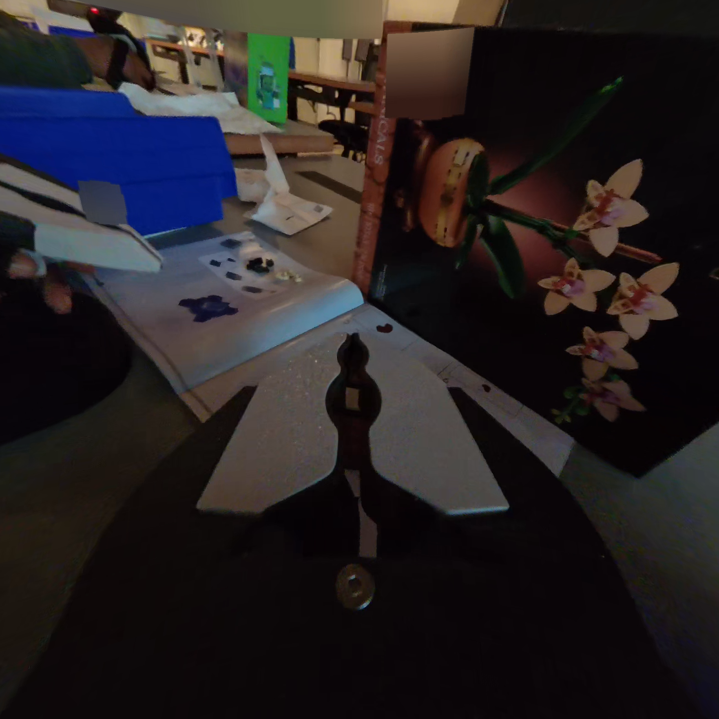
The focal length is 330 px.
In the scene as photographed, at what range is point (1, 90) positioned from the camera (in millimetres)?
343

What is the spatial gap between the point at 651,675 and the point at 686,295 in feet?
0.56

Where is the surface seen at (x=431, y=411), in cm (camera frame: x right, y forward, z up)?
(1.9, 8.6, -1.4)

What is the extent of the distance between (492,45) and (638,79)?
0.237ft

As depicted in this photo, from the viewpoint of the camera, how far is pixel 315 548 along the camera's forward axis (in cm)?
15.1

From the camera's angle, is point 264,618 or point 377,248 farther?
point 377,248

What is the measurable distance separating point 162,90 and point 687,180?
1.26 m

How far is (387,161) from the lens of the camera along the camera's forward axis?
0.786 feet

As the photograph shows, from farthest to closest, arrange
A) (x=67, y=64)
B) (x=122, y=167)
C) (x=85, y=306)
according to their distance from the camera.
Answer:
(x=67, y=64), (x=122, y=167), (x=85, y=306)

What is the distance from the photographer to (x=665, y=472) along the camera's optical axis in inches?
8.29

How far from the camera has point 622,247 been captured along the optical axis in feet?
0.53

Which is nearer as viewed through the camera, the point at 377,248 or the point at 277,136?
the point at 377,248

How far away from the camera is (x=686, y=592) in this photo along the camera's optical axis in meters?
0.16

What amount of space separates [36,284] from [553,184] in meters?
0.28

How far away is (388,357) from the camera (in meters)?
0.11

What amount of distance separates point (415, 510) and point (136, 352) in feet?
0.77

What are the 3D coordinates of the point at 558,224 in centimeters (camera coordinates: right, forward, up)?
(10.7, 17.8, 7.3)

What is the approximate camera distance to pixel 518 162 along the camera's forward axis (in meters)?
0.18

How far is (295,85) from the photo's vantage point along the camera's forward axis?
8.043ft

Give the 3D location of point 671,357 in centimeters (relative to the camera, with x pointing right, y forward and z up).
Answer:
(15.5, 16.5, 0.1)

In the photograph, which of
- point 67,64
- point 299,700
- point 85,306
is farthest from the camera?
point 67,64

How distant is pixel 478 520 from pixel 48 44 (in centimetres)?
93.5

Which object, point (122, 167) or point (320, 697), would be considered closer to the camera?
point (320, 697)
